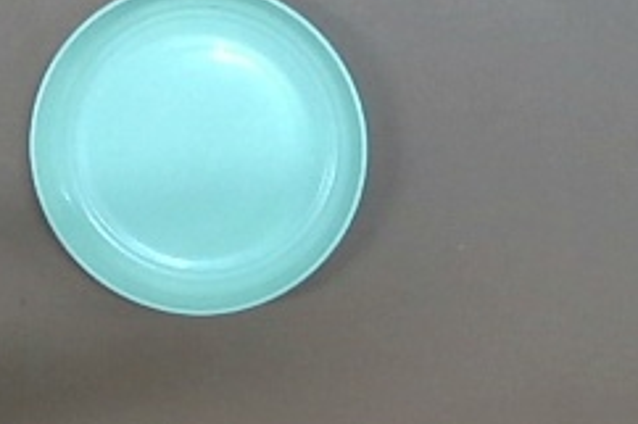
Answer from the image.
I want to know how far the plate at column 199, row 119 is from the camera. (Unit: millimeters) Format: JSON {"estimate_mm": 613}
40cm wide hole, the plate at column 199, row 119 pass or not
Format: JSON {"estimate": true}
